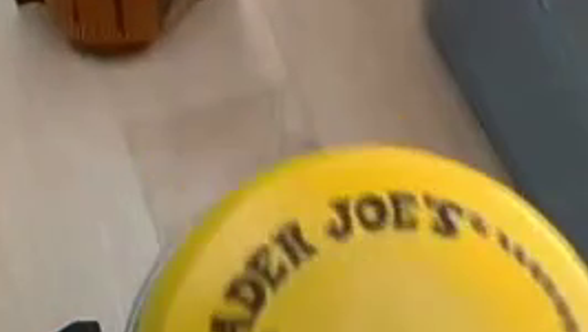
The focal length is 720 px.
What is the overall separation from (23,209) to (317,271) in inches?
5.00

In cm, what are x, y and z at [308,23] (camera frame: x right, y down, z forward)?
(0.3, -3.8, 20.1)

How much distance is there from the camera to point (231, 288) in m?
0.063

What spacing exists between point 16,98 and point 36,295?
5.2 centimetres

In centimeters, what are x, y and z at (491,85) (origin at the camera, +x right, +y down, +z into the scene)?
(4.7, -1.9, 18.3)

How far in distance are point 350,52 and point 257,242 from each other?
141mm

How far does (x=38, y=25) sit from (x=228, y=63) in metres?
0.052

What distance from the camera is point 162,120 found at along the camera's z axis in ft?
0.606

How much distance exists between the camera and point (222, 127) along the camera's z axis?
18.7 cm

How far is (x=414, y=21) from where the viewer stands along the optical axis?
0.207m

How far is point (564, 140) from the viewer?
0.161 metres

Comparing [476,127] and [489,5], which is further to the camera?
[476,127]

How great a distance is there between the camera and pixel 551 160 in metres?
0.169

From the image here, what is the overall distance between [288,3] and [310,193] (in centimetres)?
14.4

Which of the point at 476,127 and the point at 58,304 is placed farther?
the point at 476,127

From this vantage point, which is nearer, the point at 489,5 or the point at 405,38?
the point at 489,5

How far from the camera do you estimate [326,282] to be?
64 millimetres

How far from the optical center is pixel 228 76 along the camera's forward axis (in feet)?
0.630

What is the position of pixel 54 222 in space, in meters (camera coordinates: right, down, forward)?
(-0.059, 0.014, 0.171)

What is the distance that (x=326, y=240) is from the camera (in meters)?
0.065

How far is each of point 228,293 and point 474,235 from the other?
0.023 m
